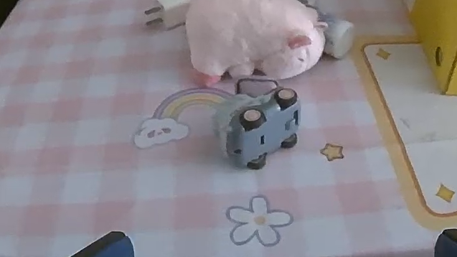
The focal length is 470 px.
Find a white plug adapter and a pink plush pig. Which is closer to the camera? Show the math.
White plug adapter: pixel (169, 4), depth ≈ 41.2 cm
Pink plush pig: pixel (253, 35), depth ≈ 34.1 cm
Compare the depths: 34.1 < 41.2
Closer: pink plush pig
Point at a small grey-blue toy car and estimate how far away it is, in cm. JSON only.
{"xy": [261, 126], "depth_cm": 29.6}
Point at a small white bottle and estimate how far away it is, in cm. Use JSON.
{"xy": [337, 35], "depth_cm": 38.2}
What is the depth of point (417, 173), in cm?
31.7
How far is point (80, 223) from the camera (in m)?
0.27
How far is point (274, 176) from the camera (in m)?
0.31
